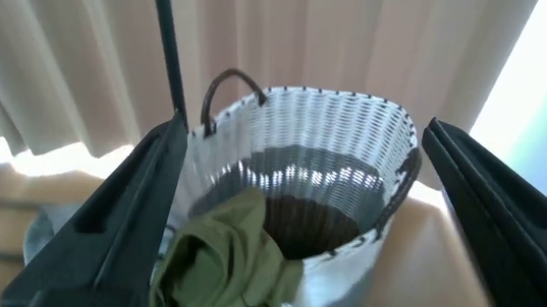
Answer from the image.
pixel 40,55 depth from viewpoint: 32.2 in
pixel 353,184 vs pixel 142,122 closest: pixel 353,184
camera depth of pixel 342,104: 26.5 in
lens-to-pixel 307,127 distance: 28.1 in
pixel 301,100 range from camera: 26.6 in
direct distance pixel 142,122–pixel 353,184: 24.4 in
